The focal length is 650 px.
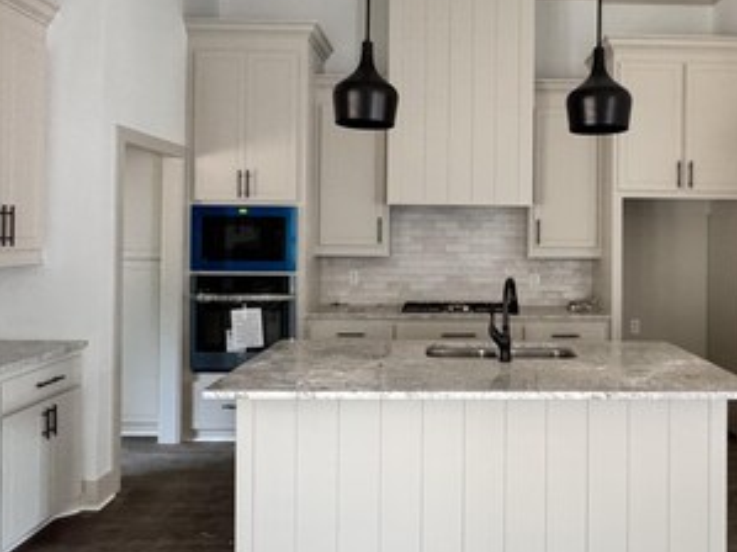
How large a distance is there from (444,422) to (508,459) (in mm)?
298

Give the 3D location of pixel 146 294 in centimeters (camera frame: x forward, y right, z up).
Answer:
(492, -150, -11)

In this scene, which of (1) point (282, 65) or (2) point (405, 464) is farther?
(1) point (282, 65)

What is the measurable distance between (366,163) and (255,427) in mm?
2537

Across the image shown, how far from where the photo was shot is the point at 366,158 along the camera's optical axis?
4764 mm

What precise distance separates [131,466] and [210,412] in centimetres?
63

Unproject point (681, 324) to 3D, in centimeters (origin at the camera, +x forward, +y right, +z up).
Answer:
(490, 251, -38)

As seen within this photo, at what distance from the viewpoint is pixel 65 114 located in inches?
141

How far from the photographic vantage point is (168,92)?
4.31 m

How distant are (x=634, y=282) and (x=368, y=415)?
10.4ft

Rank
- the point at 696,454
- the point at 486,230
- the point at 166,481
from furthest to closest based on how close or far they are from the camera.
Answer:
the point at 486,230 → the point at 166,481 → the point at 696,454

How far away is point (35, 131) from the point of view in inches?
137

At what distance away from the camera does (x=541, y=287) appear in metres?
4.93

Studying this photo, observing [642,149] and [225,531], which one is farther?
[642,149]

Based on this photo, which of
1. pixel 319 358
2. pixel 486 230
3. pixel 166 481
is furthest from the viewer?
pixel 486 230

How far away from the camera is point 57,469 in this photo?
137 inches

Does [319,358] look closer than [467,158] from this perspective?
Yes

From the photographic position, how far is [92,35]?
3555 mm

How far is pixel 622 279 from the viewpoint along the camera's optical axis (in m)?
4.82

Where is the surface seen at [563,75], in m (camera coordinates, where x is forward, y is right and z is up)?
(4.92, 1.57, 1.60)

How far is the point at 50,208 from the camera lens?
3621 mm

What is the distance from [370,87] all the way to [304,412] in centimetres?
132

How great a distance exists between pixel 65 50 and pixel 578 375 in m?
3.02
